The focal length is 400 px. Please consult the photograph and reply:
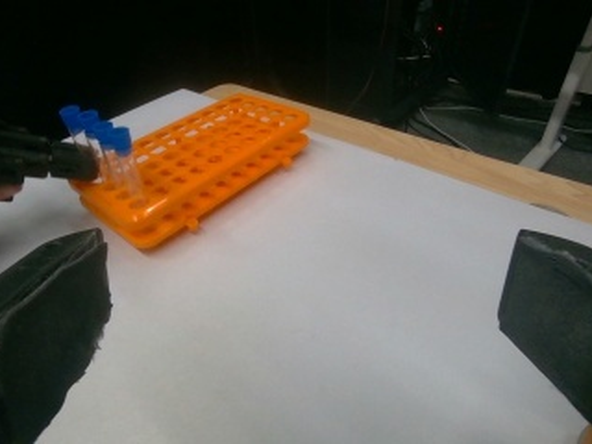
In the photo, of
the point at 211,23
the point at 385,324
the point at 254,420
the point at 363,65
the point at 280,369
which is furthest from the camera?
the point at 363,65

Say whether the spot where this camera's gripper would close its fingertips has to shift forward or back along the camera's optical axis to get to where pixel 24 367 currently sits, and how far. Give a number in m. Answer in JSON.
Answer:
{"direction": "back", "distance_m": 0.055}

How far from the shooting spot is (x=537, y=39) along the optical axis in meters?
1.803

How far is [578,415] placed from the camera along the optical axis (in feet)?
0.792

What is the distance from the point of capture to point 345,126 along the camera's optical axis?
57.2cm

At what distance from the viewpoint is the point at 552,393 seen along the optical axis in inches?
9.90

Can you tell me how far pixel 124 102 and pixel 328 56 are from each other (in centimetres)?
82.7

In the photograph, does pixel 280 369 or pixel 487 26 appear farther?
pixel 487 26

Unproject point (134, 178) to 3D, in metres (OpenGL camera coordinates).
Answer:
(-0.132, 0.036, -0.319)

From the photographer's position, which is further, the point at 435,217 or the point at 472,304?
the point at 435,217

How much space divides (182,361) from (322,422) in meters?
0.102

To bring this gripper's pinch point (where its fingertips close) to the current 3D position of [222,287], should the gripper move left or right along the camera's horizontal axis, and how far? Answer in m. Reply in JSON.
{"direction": "left", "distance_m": 0.059}

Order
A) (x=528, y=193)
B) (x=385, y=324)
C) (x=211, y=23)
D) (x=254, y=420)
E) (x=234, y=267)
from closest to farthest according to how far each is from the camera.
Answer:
1. (x=254, y=420)
2. (x=385, y=324)
3. (x=234, y=267)
4. (x=528, y=193)
5. (x=211, y=23)

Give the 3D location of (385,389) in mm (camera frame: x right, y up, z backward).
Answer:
(55, -104, -254)

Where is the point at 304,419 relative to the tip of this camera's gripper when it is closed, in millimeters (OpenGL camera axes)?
(6, -111, -128)

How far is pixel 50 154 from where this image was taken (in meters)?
0.332

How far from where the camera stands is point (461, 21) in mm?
1886

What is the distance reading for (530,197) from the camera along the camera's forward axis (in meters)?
0.432

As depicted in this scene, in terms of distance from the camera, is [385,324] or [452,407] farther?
[385,324]

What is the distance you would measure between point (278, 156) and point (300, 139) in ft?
0.134

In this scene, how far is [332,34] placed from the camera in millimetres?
1556

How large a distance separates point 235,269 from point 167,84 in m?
1.196

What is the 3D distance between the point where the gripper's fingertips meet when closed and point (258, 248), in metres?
0.247

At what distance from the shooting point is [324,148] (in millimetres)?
488

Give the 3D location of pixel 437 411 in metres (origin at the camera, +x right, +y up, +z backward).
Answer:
(0.083, -0.112, -0.243)

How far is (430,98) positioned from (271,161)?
1.802 metres

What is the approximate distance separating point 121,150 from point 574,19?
202.4 centimetres
